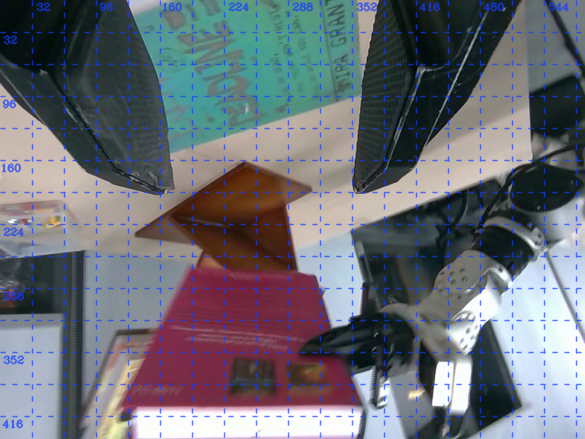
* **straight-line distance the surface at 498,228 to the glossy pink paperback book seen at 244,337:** 0.285 metres
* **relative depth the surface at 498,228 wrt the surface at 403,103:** 0.320 metres
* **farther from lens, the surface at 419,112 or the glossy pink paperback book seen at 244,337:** the glossy pink paperback book seen at 244,337
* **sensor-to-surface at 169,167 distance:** 0.103 metres
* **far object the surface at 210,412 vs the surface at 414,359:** the surface at 414,359
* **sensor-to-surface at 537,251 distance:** 0.377 metres
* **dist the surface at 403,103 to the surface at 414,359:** 0.291 metres
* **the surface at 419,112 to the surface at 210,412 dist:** 0.252 metres
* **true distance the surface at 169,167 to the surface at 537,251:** 0.400 metres
